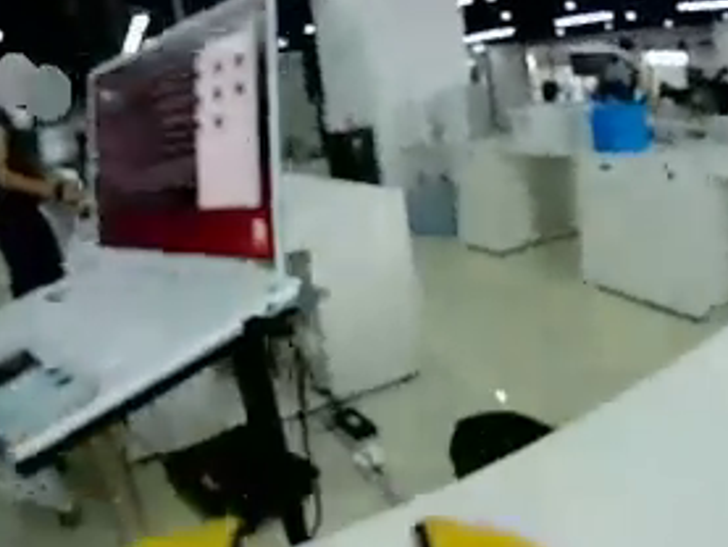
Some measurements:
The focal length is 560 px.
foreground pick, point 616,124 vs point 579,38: point 616,124
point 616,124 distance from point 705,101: 2.86 m
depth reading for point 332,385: 2.06 m
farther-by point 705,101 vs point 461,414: 2.56 m
